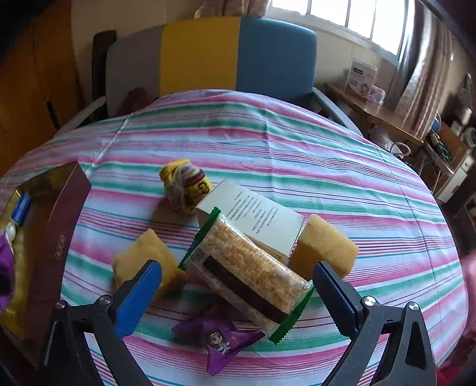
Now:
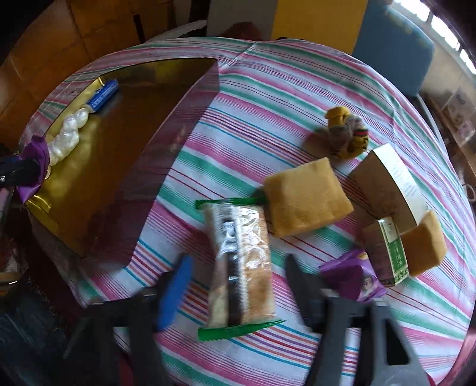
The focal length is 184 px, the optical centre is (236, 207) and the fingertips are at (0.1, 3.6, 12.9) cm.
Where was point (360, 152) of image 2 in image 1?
[202, 200]
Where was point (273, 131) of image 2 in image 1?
[127, 213]
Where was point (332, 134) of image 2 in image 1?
[170, 194]
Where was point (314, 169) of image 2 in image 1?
[139, 244]
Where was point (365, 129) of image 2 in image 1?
[197, 173]
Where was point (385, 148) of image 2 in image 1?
[221, 186]
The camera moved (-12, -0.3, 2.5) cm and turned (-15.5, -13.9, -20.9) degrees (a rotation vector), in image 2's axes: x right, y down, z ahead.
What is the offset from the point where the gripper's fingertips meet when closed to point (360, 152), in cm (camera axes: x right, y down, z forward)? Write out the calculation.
Same point in image 1: (202, 200)
Lens distortion: too large to triangulate
Depth by eye ≈ 17.3 cm
Right of the camera ≈ 14.6 cm
Down from the camera ≈ -6.5 cm
From the fingertips = (right, down, depth) - fingertips = (14.6, -6.5, 17.3) - (0.1, 3.6, 12.9) = (14.5, -10.1, 4.4) cm
Would closing now pinch that exact spot? no
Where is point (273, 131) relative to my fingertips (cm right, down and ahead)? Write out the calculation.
Same point in image 1: (127, 213)
Lens distortion: too large to triangulate
Depth by eye ≈ 20.6 cm
Right of the camera ≈ 4.4 cm
Down from the camera ≈ -9.2 cm
From the fingertips = (right, down, depth) - fingertips = (4.4, -9.2, 20.6) - (0.1, 3.6, 12.9) = (4.3, -12.8, 7.7) cm
Would closing now pinch that exact spot? no
